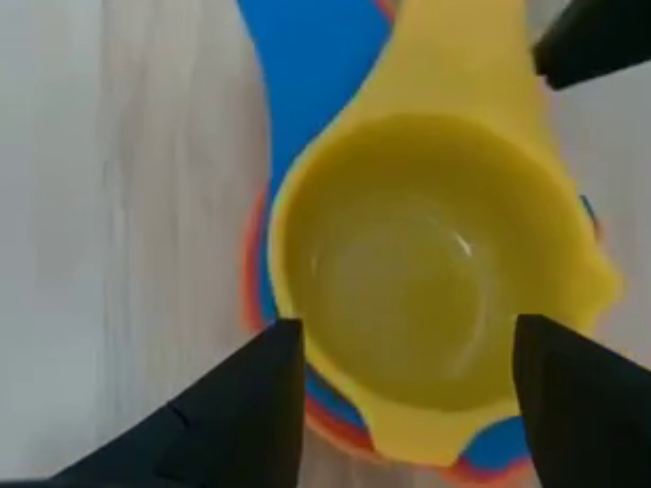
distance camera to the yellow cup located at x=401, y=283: 17.3 centimetres.
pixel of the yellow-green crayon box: Not found.
